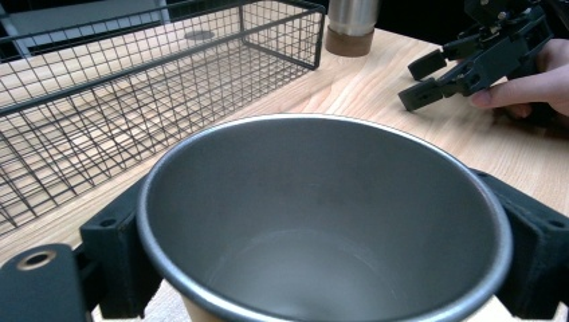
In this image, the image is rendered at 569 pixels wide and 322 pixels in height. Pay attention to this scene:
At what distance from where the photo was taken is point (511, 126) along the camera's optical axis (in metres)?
0.304

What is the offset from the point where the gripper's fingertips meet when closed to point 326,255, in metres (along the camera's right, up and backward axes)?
(0.009, -0.034, -0.016)

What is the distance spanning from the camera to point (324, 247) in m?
0.130

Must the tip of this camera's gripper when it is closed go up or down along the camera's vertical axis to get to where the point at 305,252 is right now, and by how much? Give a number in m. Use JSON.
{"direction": "down", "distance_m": 0.034}

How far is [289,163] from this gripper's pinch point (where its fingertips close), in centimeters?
1.1

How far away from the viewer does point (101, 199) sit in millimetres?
218

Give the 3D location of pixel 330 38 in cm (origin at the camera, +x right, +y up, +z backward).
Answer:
(6.8, 18.1, -42.8)

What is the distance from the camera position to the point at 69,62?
15.28 inches

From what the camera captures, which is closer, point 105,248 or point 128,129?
point 105,248

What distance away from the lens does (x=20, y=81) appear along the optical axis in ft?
1.058

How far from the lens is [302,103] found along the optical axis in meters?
0.328

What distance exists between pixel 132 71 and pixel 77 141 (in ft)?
0.379

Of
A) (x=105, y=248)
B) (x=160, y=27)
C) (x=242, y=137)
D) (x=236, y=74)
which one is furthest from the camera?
(x=160, y=27)

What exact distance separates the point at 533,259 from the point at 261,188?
0.274ft

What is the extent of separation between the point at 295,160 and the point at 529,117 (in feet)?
1.032

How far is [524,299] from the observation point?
0.064 metres

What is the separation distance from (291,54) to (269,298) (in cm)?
37.4

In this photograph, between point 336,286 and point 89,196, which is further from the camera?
point 89,196

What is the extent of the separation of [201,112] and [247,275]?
0.728 feet

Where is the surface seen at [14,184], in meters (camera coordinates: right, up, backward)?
(-0.208, -0.018, -0.222)

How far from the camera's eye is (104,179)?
0.233m

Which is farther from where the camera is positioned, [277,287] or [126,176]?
[126,176]

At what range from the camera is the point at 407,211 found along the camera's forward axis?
0.098 metres

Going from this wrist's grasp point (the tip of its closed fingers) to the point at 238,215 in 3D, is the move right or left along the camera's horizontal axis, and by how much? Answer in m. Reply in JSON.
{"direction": "left", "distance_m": 0.027}

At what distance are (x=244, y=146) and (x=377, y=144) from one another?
4.7 centimetres

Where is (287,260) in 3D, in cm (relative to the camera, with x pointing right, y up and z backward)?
(0.1, -4.5, -13.0)

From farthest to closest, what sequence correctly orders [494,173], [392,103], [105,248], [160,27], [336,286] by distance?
[160,27]
[392,103]
[494,173]
[336,286]
[105,248]
